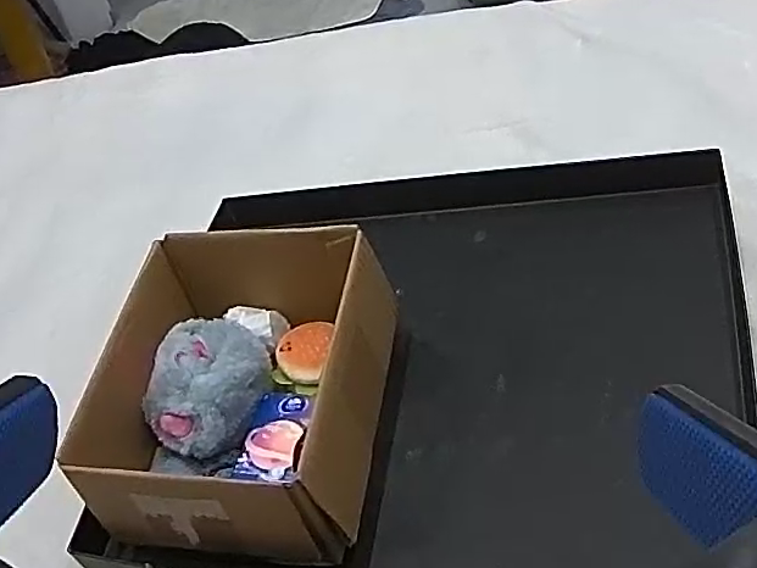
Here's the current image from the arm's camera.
Compared with the right side of the image, does the left side show less or more of the black tray @ (x=560, y=291)?
Answer: less
Would it be wrong to say the part of the black tray @ (x=560, y=291) is in the left half of the picture?
Answer: yes
